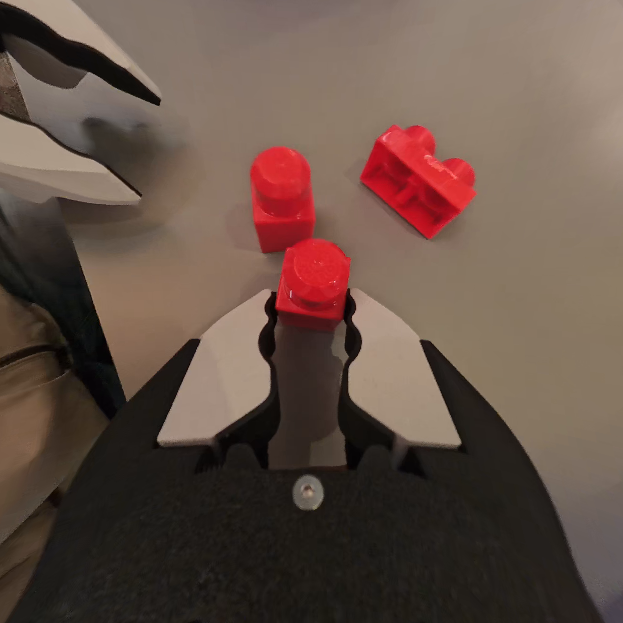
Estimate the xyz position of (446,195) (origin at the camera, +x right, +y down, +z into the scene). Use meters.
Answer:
(0.076, -0.065, 0.146)

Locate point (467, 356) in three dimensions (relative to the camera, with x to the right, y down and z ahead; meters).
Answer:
(0.100, 0.029, 0.167)

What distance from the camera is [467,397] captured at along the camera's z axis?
72mm

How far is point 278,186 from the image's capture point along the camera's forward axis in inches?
4.48

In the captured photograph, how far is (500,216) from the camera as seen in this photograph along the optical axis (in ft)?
0.606

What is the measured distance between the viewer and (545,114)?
7.94 inches

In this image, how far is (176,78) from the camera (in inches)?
7.24

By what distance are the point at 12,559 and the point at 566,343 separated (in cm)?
41.0

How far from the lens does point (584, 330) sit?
175 millimetres

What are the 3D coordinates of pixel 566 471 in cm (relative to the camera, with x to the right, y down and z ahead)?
(15.4, 9.7, 15.8)

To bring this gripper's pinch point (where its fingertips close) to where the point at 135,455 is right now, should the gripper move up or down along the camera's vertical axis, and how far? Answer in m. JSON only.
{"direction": "down", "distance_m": 0.042}

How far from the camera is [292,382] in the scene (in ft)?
0.513

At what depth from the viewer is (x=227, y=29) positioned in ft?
0.636

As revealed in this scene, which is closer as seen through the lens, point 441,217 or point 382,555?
point 382,555

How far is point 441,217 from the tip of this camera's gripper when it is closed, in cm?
10.1

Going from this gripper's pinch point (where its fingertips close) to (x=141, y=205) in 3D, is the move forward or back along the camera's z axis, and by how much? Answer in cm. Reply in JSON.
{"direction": "forward", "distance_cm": 2.4}

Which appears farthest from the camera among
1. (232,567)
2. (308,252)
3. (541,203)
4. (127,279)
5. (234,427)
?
(541,203)

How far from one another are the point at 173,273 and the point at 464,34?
29.1cm

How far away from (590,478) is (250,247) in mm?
253

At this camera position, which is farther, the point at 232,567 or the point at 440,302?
the point at 440,302

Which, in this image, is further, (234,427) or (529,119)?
(529,119)

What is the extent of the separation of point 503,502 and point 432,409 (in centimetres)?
2.2

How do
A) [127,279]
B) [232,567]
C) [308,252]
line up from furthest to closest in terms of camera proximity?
1. [127,279]
2. [308,252]
3. [232,567]

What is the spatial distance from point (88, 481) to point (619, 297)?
11.48 inches

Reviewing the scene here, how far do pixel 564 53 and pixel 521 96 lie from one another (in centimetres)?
6.2

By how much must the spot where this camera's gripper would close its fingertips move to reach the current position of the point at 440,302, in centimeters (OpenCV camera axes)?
(8.5, 0.3, 2.8)

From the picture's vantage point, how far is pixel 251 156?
0.587ft
